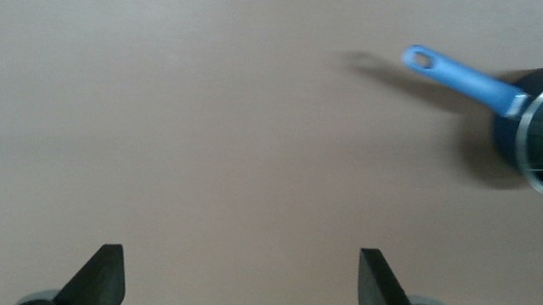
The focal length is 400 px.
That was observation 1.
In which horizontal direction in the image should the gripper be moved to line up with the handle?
right

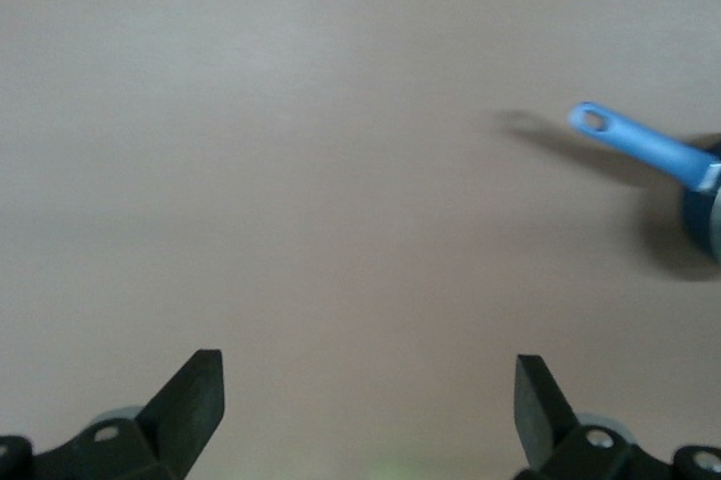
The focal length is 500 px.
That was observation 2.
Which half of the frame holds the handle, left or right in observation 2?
right

